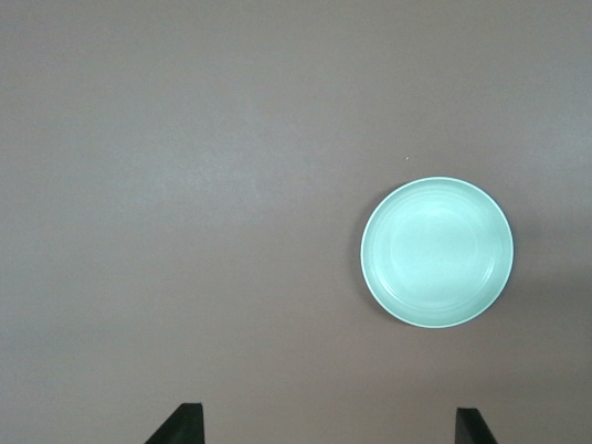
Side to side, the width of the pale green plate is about 0.183 m.
